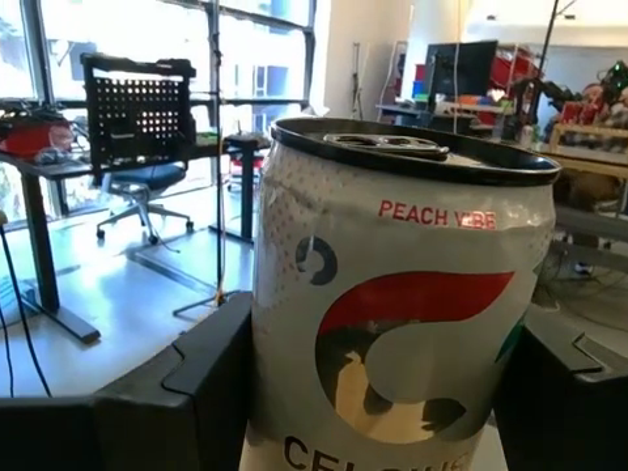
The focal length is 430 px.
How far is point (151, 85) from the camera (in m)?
1.770
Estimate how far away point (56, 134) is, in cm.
186.2
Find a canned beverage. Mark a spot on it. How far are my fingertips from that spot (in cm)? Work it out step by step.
Where the fingertips would meet: pixel (354, 313), depth ≈ 11.0 cm
Canned beverage: pixel (404, 234), depth ≈ 6.2 cm
Ahead = object depth - fingertip depth = 6.2 - 11.0 = -4.8 cm
Right of the fingertips ≈ 0.3 cm
Down from the fingertips ≈ -2.0 cm
Distance = √(ahead² + right² + down²) = √((-4.8)² + 0.3² + (-2.0)²) = 5.2 cm
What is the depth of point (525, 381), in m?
0.072
